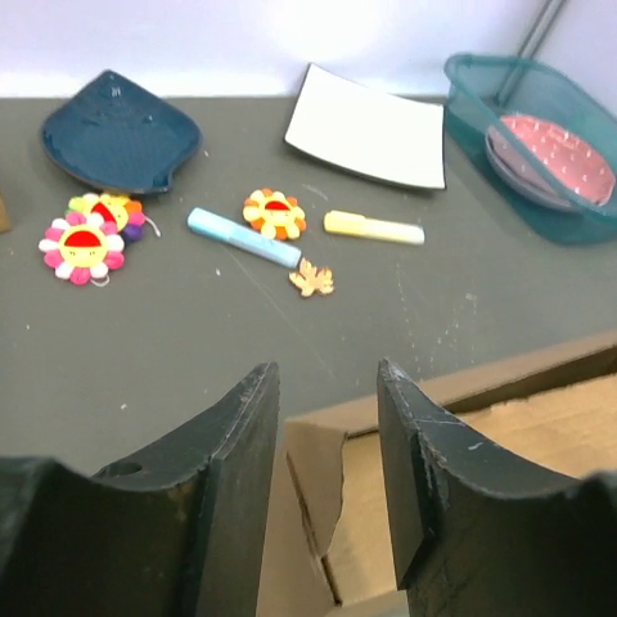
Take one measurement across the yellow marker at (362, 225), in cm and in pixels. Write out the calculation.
Physical size ≈ 11.8 cm
Endpoints: (324, 220), (423, 234)
Size in the image = √((423 - 324)² + (234 - 220)²) = 100 px
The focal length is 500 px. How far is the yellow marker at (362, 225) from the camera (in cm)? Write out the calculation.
Distance = focal length × physical size / size in the image = 500 × 11.8 / 100 = 59.0 cm
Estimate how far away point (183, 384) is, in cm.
40.6
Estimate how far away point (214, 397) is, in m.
0.407
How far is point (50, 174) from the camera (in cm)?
51.1
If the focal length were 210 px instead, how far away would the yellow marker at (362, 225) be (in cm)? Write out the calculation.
Distance = focal length × physical size / size in the image = 210 × 11.8 / 100 = 24.8 cm
